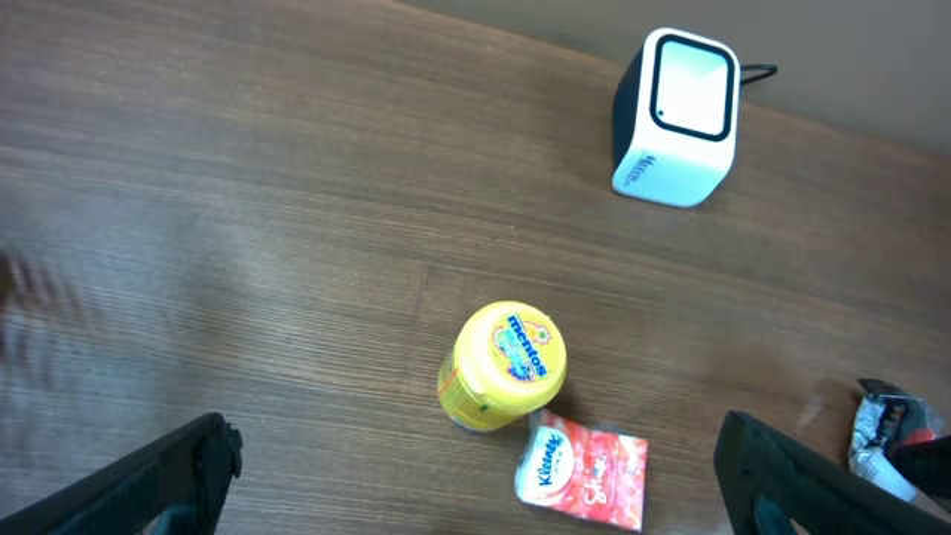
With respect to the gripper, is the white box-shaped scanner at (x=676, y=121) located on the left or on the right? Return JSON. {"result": "right"}
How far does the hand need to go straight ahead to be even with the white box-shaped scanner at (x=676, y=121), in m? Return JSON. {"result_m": 0.325}
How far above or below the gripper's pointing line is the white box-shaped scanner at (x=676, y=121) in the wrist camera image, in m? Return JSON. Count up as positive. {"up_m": 0.010}
